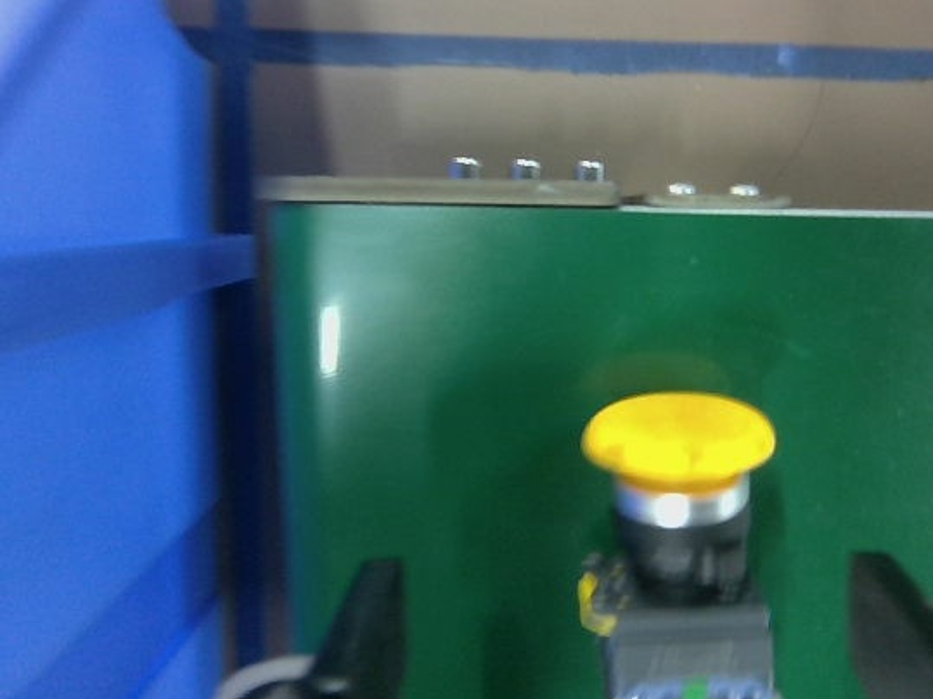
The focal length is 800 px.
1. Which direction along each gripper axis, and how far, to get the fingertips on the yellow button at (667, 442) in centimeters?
right: 1.0, up: 2.6, forward: 0.9
